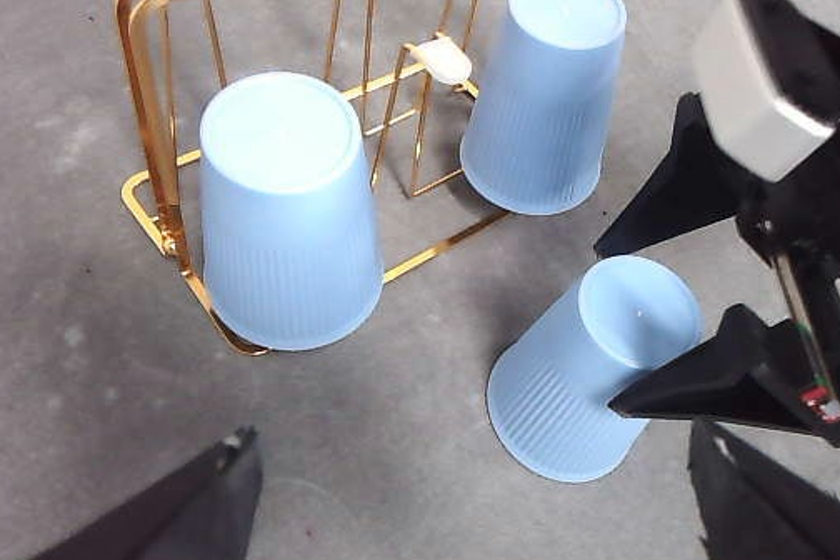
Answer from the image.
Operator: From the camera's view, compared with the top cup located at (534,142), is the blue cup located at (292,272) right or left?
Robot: Left.
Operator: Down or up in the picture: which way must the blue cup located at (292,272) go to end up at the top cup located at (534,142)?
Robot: Up.
